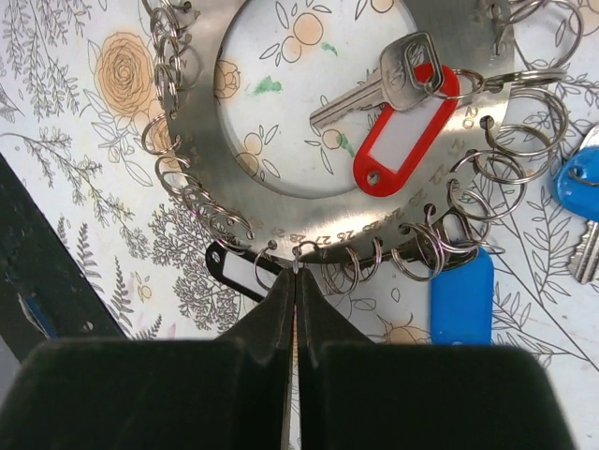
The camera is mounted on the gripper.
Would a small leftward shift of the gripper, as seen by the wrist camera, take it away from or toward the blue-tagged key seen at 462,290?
away from
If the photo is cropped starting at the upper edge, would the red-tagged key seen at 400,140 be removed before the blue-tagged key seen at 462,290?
yes
